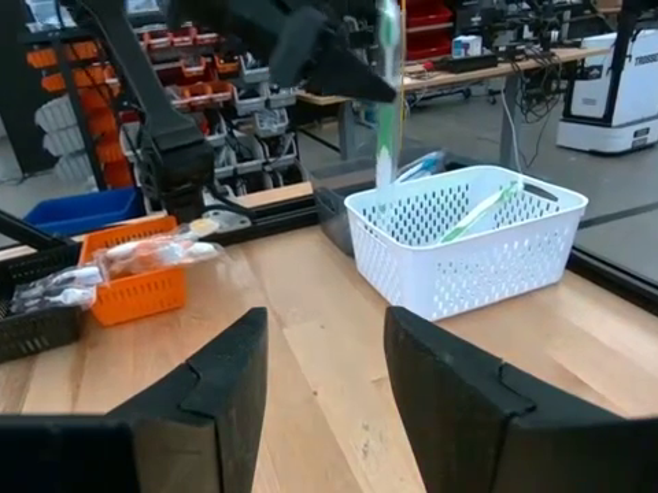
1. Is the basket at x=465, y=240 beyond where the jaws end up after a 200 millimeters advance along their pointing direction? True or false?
true
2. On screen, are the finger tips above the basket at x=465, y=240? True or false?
false
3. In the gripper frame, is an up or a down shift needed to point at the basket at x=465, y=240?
down
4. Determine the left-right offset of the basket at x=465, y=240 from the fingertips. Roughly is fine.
14 centimeters right
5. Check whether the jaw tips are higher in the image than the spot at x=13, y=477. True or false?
true
